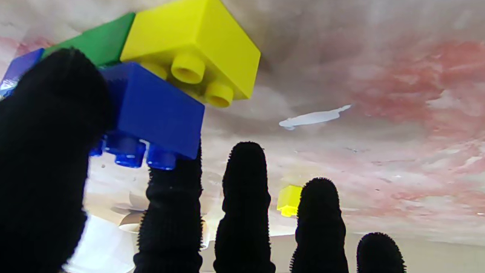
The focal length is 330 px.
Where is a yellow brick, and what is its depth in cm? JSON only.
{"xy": [190, 43], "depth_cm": 9.0}
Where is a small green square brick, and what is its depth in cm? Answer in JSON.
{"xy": [98, 42], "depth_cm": 11.7}
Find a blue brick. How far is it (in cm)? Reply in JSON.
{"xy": [161, 114], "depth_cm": 10.8}
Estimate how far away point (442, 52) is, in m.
0.103
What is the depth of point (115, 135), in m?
0.101
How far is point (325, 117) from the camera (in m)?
0.160
